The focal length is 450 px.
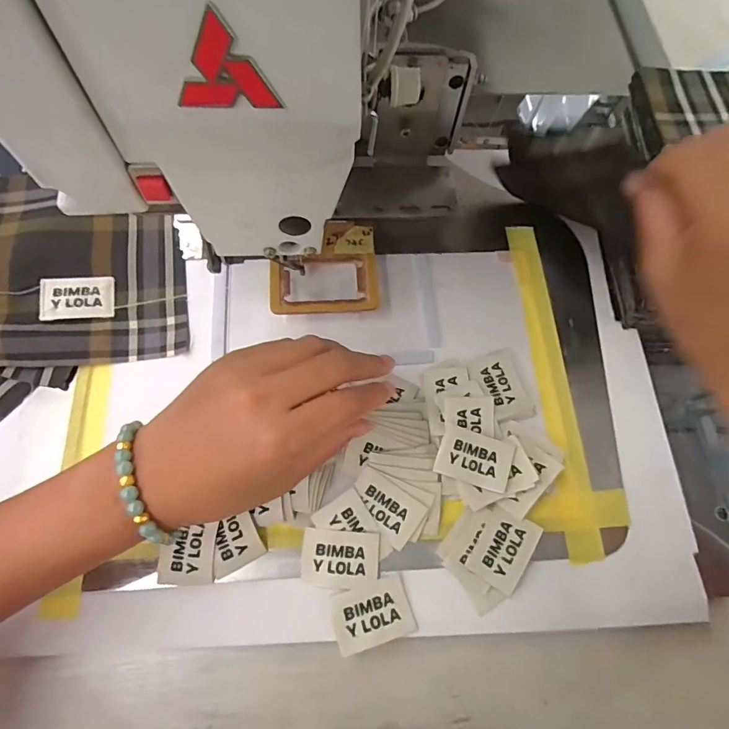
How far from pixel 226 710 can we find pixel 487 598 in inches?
6.84

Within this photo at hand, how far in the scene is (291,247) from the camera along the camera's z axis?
281 millimetres

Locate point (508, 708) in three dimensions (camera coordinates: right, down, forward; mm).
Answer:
(91, 218, 287)

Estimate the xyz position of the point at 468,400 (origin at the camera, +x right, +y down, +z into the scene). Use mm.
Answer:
(74, 25, 322)

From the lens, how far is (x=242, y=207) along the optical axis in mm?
242

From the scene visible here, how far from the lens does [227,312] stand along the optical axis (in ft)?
1.16

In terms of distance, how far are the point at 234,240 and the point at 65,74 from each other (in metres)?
0.11

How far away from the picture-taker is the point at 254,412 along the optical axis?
0.679 ft

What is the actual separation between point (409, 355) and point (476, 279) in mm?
91

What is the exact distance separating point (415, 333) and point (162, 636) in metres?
0.26

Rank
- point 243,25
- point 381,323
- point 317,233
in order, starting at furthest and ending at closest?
point 381,323
point 317,233
point 243,25

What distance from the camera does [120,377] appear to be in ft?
1.07

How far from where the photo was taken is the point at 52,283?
1.110 ft

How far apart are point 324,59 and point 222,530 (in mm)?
259

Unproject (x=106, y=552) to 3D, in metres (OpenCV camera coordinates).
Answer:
(-0.125, 0.091, 0.220)

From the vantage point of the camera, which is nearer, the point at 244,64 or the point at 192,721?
the point at 244,64

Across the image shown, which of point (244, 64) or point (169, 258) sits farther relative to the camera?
point (169, 258)

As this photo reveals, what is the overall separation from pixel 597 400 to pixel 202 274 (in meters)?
0.32

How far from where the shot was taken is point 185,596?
0.925ft

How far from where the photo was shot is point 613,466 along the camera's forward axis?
0.32m

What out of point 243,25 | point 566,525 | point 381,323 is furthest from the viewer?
point 381,323

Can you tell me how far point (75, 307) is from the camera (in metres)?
0.34

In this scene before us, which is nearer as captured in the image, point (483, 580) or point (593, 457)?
point (483, 580)
